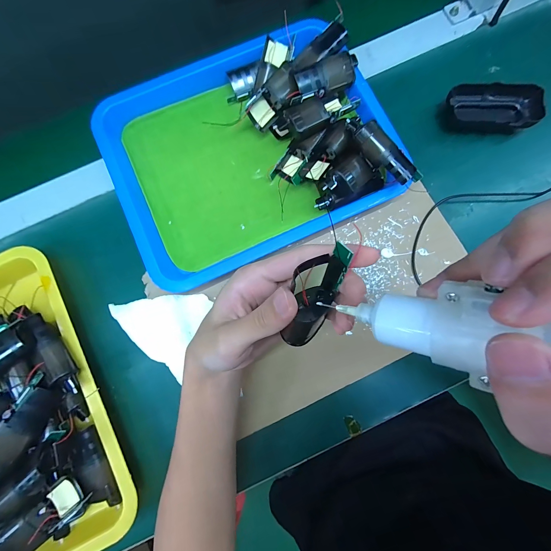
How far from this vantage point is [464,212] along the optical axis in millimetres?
334

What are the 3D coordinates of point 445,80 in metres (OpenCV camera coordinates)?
(0.244, -0.280, 0.382)

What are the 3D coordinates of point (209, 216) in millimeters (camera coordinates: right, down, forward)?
(-84, -75, 337)

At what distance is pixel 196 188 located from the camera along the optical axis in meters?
0.343

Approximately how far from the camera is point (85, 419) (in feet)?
0.952

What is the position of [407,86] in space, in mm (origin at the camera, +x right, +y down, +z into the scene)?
(198, -283, 398)

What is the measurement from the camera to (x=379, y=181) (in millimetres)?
326

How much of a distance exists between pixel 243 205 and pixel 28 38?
108.8 cm

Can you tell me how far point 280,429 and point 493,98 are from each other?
49.1 cm

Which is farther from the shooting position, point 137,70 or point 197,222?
point 137,70

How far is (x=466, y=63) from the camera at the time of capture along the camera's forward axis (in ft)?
1.236

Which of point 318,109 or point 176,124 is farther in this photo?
point 176,124

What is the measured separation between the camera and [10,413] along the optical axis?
0.249 meters

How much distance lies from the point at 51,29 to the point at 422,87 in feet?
3.771

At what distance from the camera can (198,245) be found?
0.329m

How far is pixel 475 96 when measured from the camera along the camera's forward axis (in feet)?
1.125

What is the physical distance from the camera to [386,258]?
12.65 inches

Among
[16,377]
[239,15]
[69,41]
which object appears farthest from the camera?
[69,41]

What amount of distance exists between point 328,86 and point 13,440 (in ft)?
1.629

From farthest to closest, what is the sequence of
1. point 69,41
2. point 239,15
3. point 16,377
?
point 69,41 > point 239,15 > point 16,377

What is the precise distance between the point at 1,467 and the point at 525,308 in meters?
0.398

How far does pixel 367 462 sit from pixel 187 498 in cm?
20.5

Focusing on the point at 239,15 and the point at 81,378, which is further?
the point at 239,15
